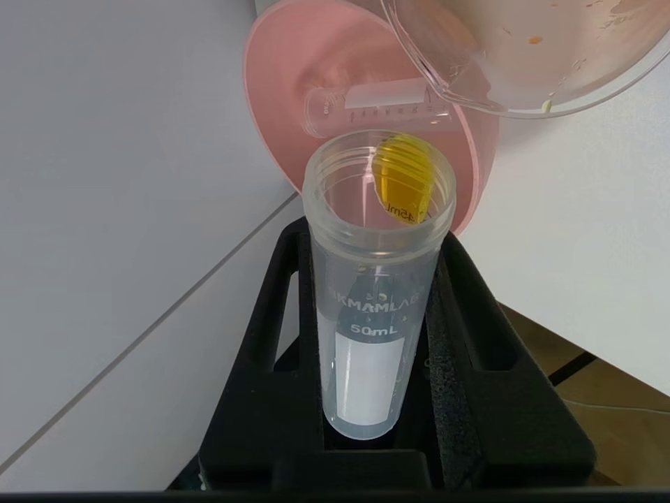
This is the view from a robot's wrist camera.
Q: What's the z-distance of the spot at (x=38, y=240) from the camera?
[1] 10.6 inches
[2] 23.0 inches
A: 1
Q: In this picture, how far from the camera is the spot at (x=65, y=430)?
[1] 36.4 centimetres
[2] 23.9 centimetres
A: 1
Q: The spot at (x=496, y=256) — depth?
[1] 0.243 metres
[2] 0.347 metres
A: 2
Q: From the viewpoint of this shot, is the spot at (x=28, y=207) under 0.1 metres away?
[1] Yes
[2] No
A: 2
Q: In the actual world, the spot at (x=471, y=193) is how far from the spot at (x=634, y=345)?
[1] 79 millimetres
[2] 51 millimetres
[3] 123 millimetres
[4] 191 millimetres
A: 4
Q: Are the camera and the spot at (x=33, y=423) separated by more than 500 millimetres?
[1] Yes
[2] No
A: 2
